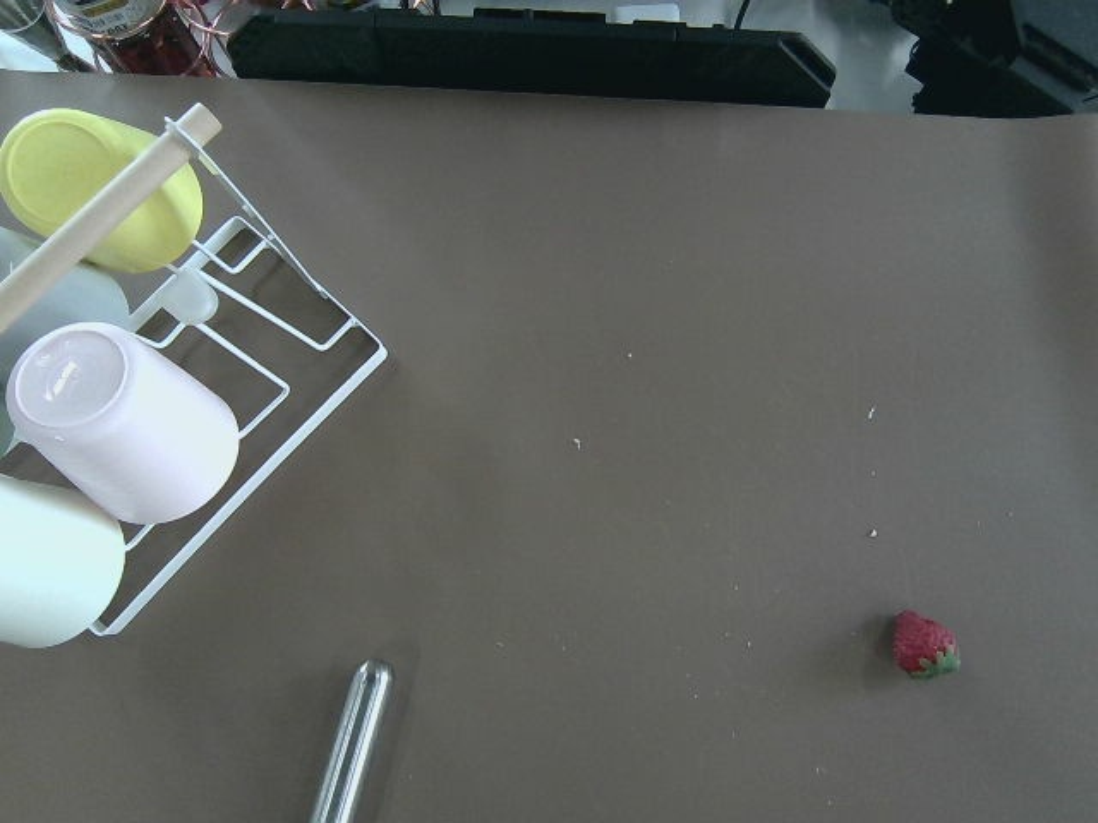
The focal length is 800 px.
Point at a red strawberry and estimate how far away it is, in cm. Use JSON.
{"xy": [923, 647], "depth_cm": 42.0}
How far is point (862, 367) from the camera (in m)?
0.48
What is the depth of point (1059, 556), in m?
0.46
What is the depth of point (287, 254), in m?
0.45
